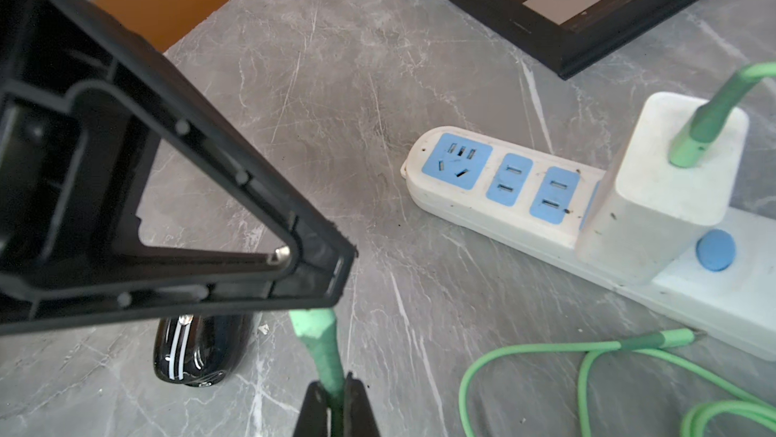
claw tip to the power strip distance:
157 mm
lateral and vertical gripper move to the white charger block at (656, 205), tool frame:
right 112 mm, up 28 mm
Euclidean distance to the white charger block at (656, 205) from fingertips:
126 mm
